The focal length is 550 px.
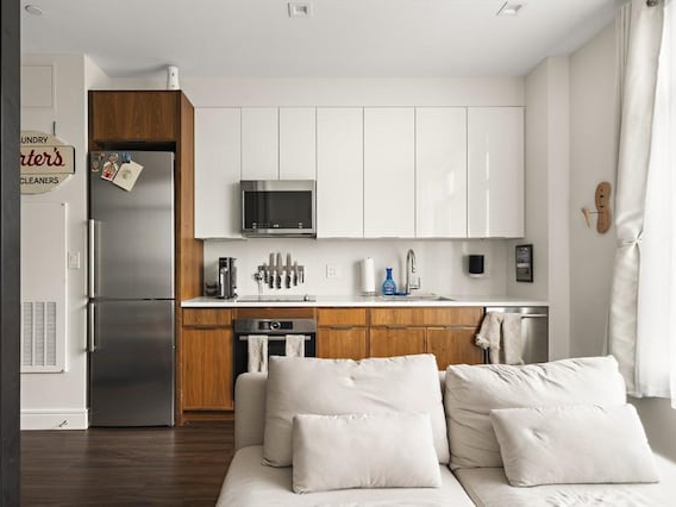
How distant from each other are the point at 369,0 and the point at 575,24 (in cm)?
139

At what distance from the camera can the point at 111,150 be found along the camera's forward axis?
169 inches

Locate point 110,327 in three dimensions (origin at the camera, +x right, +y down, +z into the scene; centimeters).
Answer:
(-166, 54, 398)

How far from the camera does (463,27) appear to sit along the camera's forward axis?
3.57 meters

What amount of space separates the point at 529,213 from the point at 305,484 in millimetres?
3335

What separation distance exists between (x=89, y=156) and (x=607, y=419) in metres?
3.73

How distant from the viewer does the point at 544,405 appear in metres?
2.02

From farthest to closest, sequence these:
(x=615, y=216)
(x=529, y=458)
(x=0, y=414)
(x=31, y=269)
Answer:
(x=31, y=269)
(x=615, y=216)
(x=529, y=458)
(x=0, y=414)

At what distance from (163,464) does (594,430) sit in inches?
97.3

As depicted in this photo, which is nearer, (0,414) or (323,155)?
(0,414)

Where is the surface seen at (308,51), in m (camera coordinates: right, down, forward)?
(-0.21, -1.46, 3.94)

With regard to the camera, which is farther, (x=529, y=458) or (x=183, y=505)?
(x=183, y=505)

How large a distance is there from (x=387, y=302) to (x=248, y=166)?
1617 millimetres

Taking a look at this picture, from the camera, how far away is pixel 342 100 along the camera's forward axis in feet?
14.9

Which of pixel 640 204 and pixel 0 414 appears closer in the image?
pixel 0 414

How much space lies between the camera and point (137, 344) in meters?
4.00

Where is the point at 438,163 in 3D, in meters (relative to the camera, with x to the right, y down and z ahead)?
(0.84, -0.75, 4.55)

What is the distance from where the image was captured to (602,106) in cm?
362

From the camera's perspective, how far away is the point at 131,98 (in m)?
4.07

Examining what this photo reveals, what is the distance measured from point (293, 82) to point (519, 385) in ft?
10.8

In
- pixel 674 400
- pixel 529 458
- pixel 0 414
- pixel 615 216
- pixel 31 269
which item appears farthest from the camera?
pixel 31 269

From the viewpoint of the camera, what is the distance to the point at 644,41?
2974 mm

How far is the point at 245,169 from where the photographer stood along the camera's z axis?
14.8 feet
